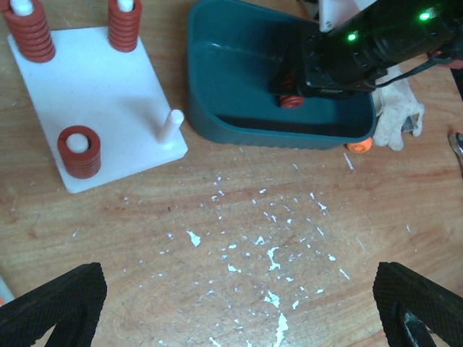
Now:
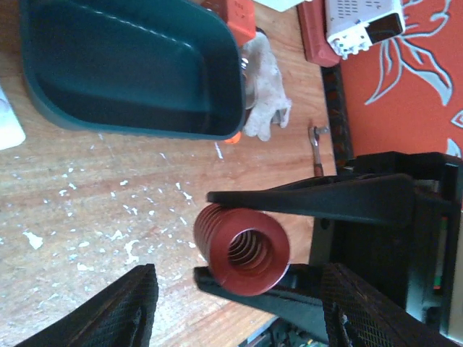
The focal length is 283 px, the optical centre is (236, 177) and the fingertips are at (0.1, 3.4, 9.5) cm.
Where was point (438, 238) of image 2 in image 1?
out of view
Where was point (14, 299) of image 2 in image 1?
[181, 289]
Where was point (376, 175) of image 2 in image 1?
out of view
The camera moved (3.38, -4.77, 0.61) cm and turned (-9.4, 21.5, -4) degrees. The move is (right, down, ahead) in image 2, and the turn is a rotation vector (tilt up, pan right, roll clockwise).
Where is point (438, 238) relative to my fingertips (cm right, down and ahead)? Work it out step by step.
Match in image 1: out of view, so can't triangulate
Estimated depth ≈ 11.4 cm
Right of the camera = (x − centre x) × depth ÷ focal length = (438 − 236) × 11.4 ÷ 283 = 8.1 cm
Down from the camera = (y − centre y) × depth ÷ focal length = (238 − 177) × 11.4 ÷ 283 = 2.5 cm
From the fingertips = (right, down, depth) − fingertips = (8.1, 2.5, 11.4) − (0.1, 3.4, 9.5) = (8.0, -0.9, 1.9) cm
Is that point where the fingertips would close? no
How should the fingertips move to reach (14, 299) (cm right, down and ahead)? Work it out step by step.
Match in image 1: (181, 289)
Lens distortion: small
Corrected for the turn = (181, 289) rotated by (9.4, -21.5, 4) degrees = (55, 243)
Shift in y = 243 − 299 = -56 px
Pixels from centre = 243 − 177 = 66 px
Depth = (focal length × move down − pixels from centre × move ahead) ÷ shift = (283 × (-4.77) − 66 × 0.61) ÷ (-56) = (-1349.91 − 40.26) ÷ (-56) = -1390.17 ÷ (-56) = 24.8 cm
Right of the camera ≈ -19.7 cm
Down from the camera ≈ 10.9 cm
From the fingertips = (right, down, depth) − fingertips = (-19.7, 10.9, 24.8) − (0.1, 3.4, 9.5) = (-19.8, 7.5, 15.3) cm
Is that point where the fingertips would close? no
